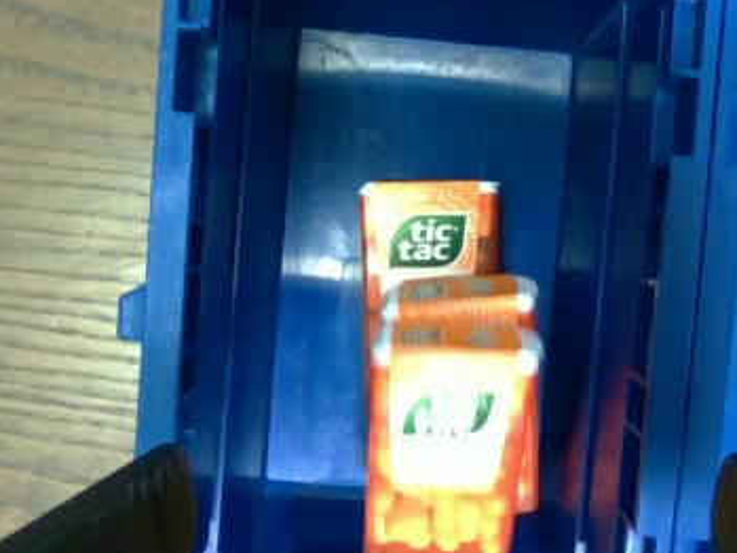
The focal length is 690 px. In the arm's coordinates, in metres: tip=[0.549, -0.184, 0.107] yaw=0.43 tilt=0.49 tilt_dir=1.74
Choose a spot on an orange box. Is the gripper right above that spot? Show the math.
Orange box: pixel (457, 372)
Where the gripper would land: (423, 403)
Error right in the picture ≈ 0.007 m
Error up in the picture ≈ 0.007 m
Picture right, in the arm's axes = (cos(yaw), sin(yaw)) = (cos(0.43), sin(0.43)) = (0.909, 0.417)
Picture up, in the arm's axes = (-sin(yaw), cos(yaw)) = (-0.417, 0.909)
Move = error right * picture right + error up * picture up = 0.007 * (0.909, 0.417) + 0.007 * (-0.417, 0.909) = (0.003, 0.009) m
Goal = tip + move = (0.549, -0.184) + (0.003, 0.009) = (0.552, -0.175) m
Distance to move = sqrt(0.003^2 + 0.009^2) = 0.009 m
Lined up (within 0.02 m)? 0.009 < 0.02, so yes
